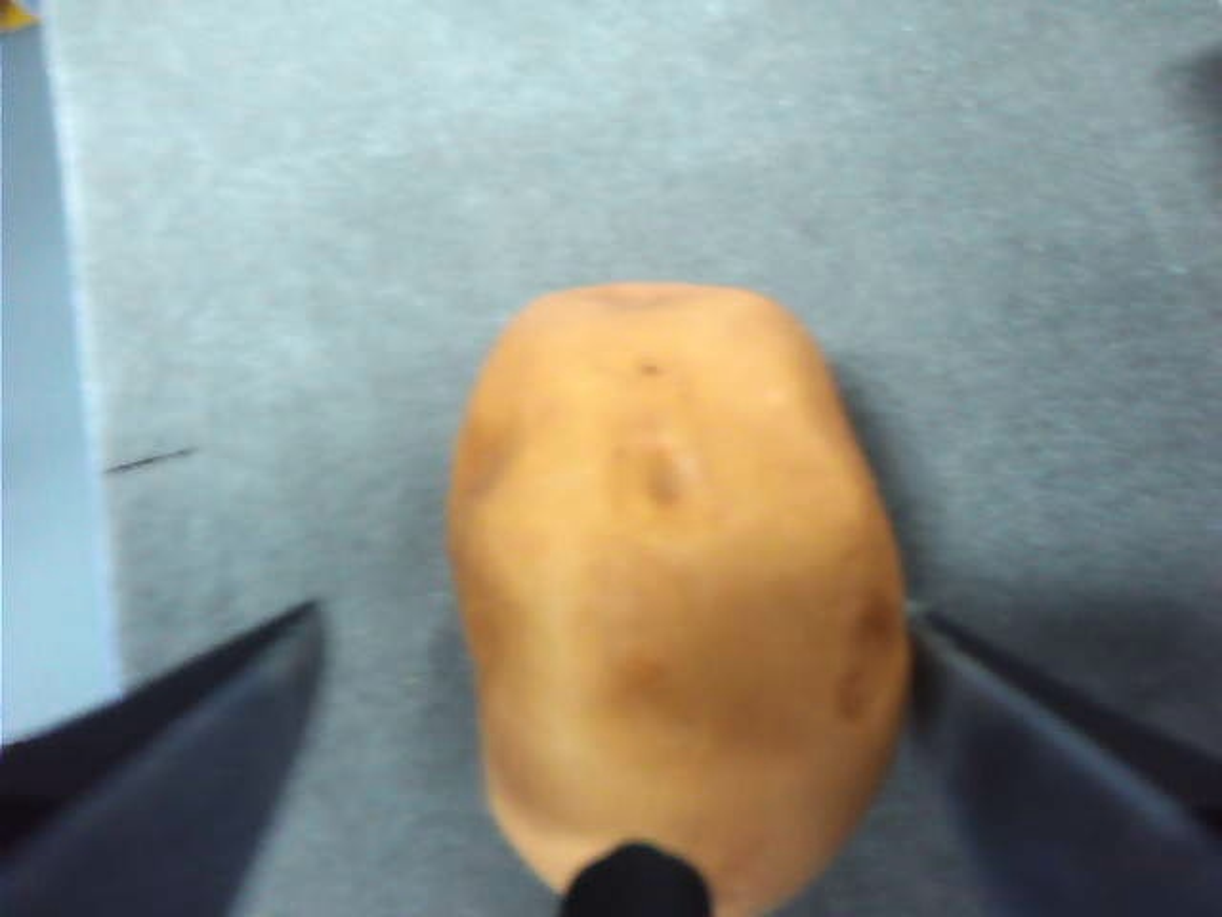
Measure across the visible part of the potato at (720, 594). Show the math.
Physical size: about 5.7 cm
Opposite edges: (467, 632), (901, 567)
Apparent size = sqrt((901 - 467)^2 + (632 - 567)^2) = 439 px
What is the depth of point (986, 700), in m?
0.110
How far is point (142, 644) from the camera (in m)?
0.167
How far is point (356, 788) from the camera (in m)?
0.156
